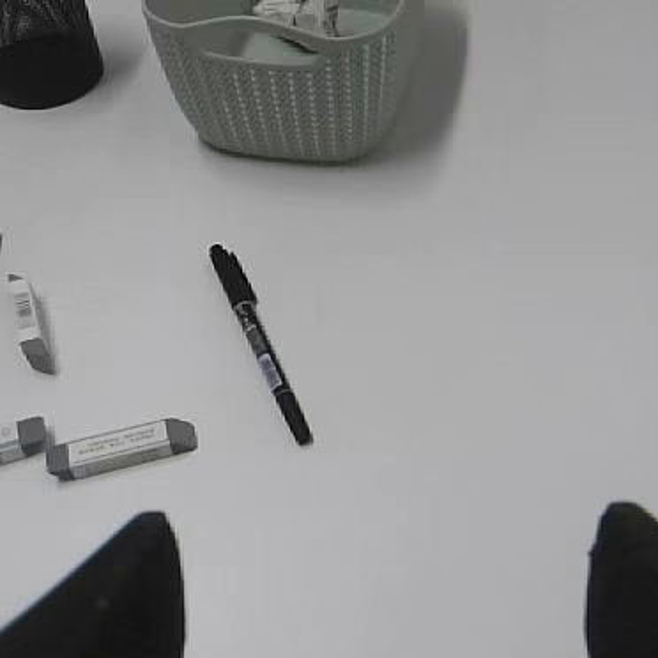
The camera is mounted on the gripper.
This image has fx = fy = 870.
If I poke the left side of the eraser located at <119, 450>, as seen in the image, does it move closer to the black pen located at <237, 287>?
yes
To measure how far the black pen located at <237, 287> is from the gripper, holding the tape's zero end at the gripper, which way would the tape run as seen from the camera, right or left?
left
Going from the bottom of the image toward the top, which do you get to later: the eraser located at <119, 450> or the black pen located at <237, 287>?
the black pen
